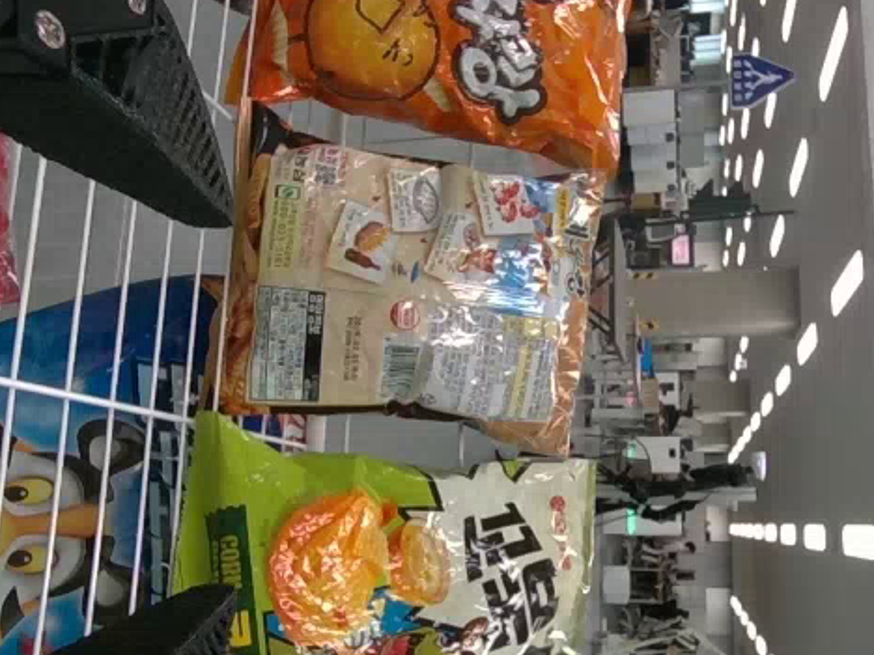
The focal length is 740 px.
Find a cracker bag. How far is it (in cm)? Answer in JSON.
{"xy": [411, 598], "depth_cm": 37.7}
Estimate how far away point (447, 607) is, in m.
0.383
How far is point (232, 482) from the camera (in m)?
0.339
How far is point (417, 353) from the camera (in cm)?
39.0
